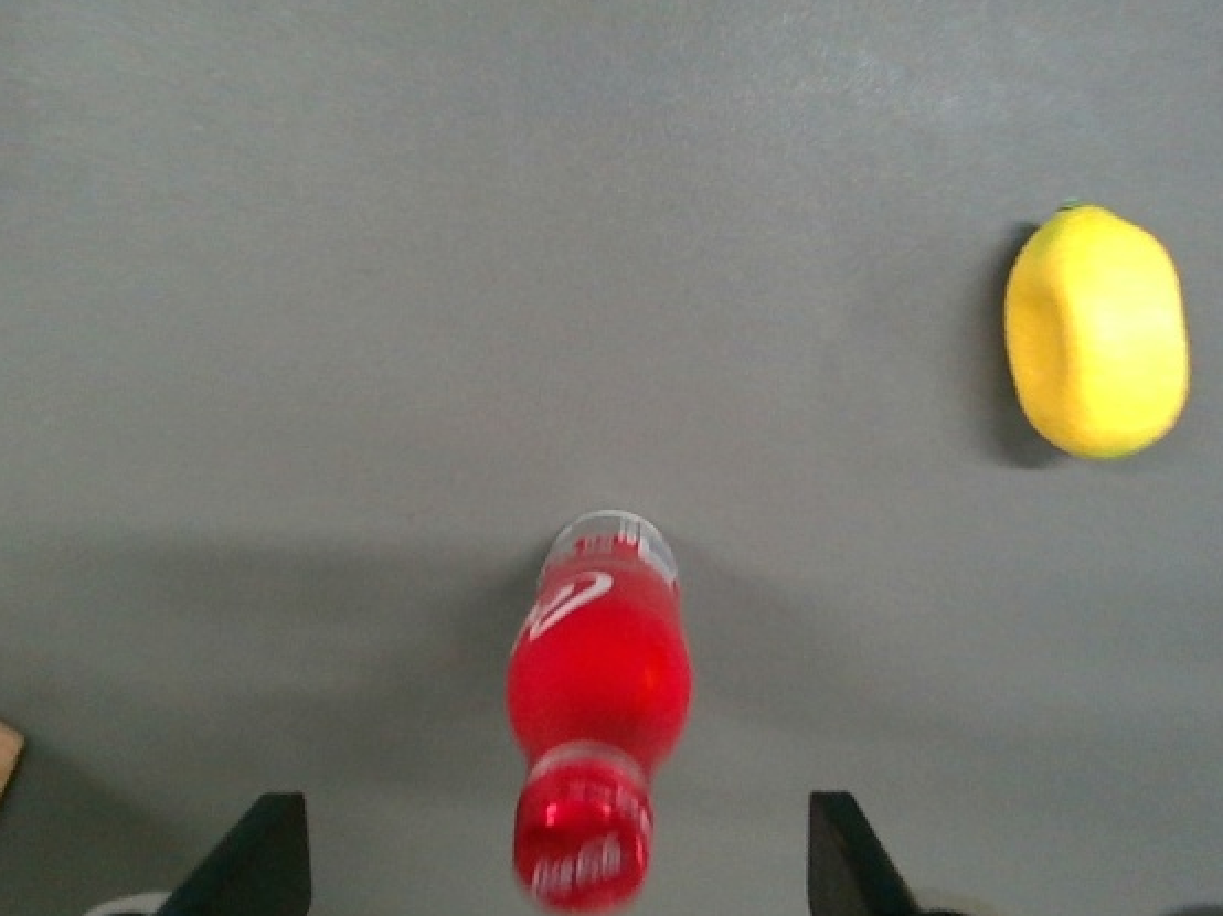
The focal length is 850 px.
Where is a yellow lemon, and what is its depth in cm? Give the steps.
Location: (1093, 316)
Edges: (1081, 206), (1109, 456)
Size in pixels = √((1109 − 1081)² + (456 − 206)²) = 252 px
Real size ≈ 8.4 cm
Depth = focal length × real size / size in pixels = 850 × 8.4 / 252 = 28.3 cm
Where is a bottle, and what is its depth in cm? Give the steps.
Location: (599, 665)
Edges: (508, 712), (687, 712)
Size in pixels = 687 − 508 = 179 px
Real size ≈ 4.5 cm
Depth = focal length × real size / size in pixels = 850 × 4.5 / 179 = 21.4 cm
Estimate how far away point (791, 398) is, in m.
0.322
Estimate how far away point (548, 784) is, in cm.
17.0
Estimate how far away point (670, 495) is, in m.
0.332
